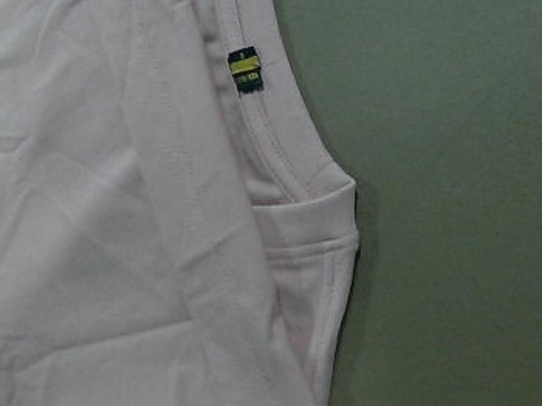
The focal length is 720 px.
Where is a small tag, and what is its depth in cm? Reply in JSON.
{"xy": [243, 62], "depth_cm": 28.5}
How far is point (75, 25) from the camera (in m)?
0.303
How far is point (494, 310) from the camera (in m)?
0.255
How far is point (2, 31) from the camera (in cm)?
30.9
